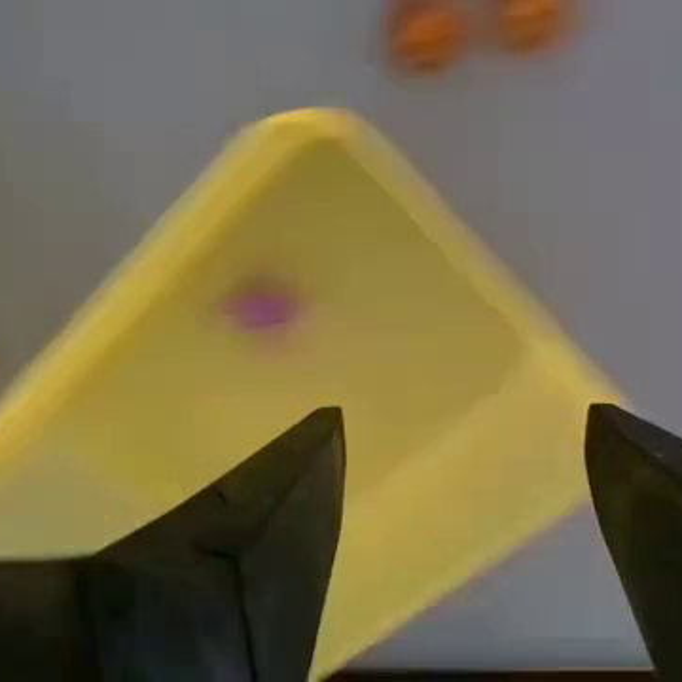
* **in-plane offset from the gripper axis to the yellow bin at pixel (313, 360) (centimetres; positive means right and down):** (-4, 3)
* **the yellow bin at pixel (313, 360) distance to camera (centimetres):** 22
